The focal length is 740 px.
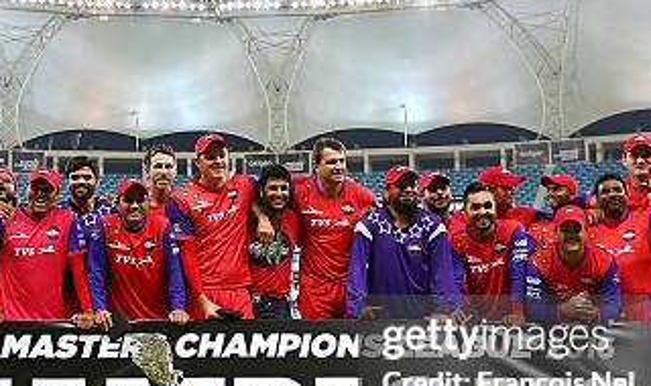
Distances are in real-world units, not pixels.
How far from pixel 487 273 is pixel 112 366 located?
3.01m

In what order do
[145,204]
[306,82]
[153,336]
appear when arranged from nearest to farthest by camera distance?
[153,336] → [145,204] → [306,82]

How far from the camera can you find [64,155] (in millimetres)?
36386

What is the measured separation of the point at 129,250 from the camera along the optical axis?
17.8ft

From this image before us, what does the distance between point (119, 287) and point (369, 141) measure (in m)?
34.2

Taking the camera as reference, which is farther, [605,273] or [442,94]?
[442,94]

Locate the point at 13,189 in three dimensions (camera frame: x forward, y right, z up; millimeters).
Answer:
(6005, -2622, 30)

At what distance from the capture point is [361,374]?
4730 mm

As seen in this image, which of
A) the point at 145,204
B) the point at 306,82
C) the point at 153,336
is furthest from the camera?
the point at 306,82

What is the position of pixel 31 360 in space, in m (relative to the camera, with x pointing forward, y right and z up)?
(4.55, -1.88, -1.08)

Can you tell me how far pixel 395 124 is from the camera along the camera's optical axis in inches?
1498

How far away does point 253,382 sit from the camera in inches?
182

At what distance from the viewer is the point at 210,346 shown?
465 centimetres

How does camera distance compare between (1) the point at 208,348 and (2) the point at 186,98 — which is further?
(2) the point at 186,98

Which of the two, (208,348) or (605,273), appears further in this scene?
(605,273)

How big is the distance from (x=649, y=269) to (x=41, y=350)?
4.43m

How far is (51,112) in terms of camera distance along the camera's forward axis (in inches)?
1377

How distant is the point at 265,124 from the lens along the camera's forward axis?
35524 mm

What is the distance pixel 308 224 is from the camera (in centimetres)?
567

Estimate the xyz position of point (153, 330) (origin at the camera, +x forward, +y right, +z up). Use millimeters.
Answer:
(4641, -1104, -881)

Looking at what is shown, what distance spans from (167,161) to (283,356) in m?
2.10

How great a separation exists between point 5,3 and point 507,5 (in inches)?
828

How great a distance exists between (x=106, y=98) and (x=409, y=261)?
32.8 metres
